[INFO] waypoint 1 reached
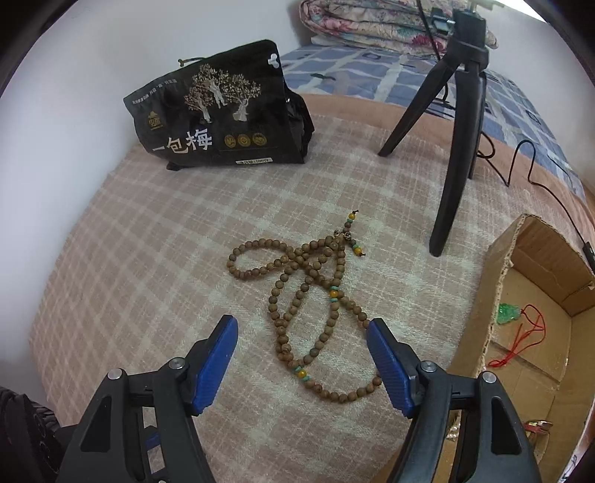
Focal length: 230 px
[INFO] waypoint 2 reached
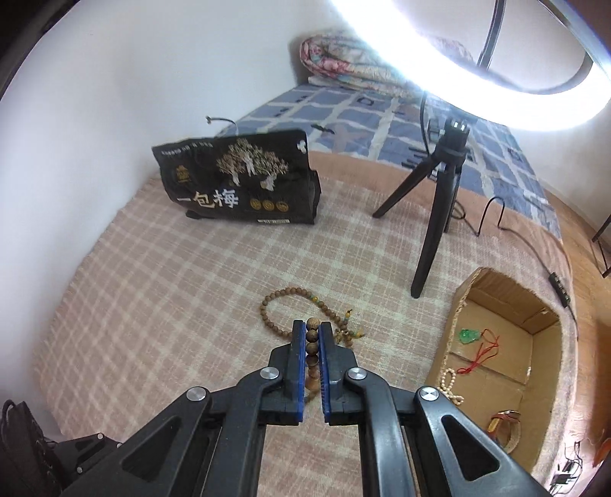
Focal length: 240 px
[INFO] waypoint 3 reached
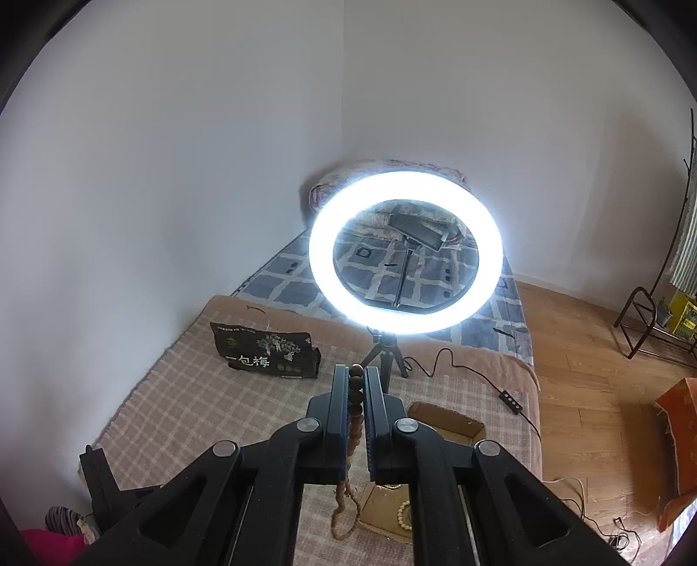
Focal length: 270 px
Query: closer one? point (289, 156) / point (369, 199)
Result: Point (369, 199)
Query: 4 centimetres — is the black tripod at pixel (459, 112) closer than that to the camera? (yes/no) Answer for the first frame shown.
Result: No
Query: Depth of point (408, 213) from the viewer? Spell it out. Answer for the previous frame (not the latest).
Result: Thirty-four centimetres
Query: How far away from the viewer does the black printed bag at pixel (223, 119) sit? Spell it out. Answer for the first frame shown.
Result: Twenty-one centimetres
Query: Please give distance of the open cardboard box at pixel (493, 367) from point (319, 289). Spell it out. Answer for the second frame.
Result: Twenty-five centimetres
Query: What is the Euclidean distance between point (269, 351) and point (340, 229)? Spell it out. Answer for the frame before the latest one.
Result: Nineteen centimetres
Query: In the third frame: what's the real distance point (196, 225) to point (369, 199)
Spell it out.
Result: Sixty-one centimetres
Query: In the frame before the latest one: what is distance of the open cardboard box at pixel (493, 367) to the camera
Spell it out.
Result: Twenty centimetres
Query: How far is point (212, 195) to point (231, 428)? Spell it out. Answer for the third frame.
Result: Sixty-four centimetres
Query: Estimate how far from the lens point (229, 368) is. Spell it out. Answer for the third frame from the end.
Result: Sixteen centimetres
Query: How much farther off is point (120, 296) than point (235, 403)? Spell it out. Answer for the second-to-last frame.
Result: Twenty-three centimetres
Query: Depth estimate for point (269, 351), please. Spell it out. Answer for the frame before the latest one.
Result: Twenty-four centimetres
